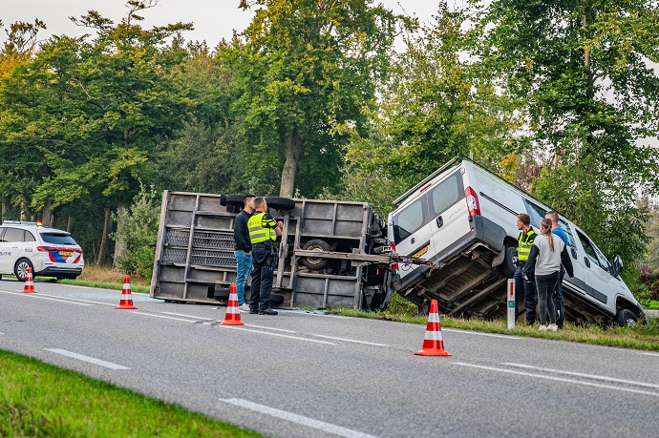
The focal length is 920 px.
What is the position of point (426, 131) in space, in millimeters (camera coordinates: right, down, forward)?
(2683, -2433, 25528)

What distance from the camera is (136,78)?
159ft

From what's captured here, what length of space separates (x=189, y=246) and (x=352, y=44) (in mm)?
28505

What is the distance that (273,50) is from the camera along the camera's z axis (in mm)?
44876

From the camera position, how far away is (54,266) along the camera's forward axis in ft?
86.8

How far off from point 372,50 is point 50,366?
40255 millimetres

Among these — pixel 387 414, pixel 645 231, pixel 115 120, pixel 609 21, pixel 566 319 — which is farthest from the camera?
pixel 115 120

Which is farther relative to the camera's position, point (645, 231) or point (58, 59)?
point (58, 59)

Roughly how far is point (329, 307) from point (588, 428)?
11.2 metres

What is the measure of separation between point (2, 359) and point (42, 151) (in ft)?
146

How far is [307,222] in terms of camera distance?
1751 cm

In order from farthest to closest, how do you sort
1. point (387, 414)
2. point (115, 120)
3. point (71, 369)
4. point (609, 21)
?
point (115, 120)
point (609, 21)
point (71, 369)
point (387, 414)

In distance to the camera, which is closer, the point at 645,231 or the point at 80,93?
the point at 645,231

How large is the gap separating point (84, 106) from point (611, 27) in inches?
1170

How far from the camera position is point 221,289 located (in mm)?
17703

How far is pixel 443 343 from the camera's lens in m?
11.0

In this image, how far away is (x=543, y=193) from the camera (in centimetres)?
2246

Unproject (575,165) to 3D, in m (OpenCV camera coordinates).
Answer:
(6.00, -1.31, 22.52)

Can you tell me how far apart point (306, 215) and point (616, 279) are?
5.96m

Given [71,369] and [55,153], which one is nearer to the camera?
[71,369]

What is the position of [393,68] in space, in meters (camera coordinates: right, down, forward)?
(1.98, -4.64, 28.32)

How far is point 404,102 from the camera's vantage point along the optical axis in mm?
26645

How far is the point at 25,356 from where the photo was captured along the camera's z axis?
8.64 m
